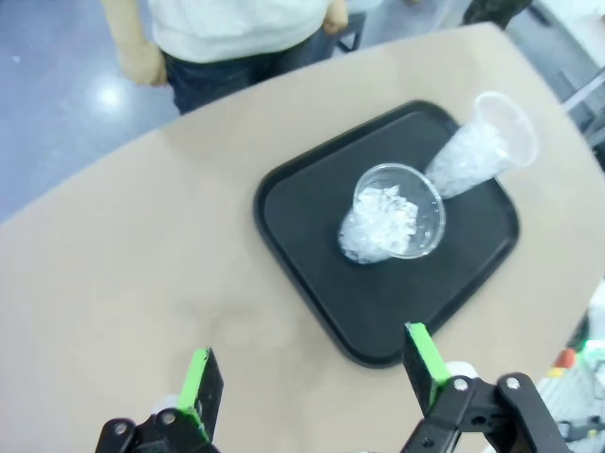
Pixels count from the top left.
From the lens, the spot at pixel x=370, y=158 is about 43.9 centimeters away.
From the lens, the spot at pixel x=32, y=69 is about 134.8 centimeters away.
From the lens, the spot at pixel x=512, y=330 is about 41.1 centimeters away.
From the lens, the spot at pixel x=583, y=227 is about 50.3 centimeters away.
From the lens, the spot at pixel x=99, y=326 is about 31.6 centimeters away.
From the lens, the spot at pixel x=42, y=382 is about 27.9 centimeters away.
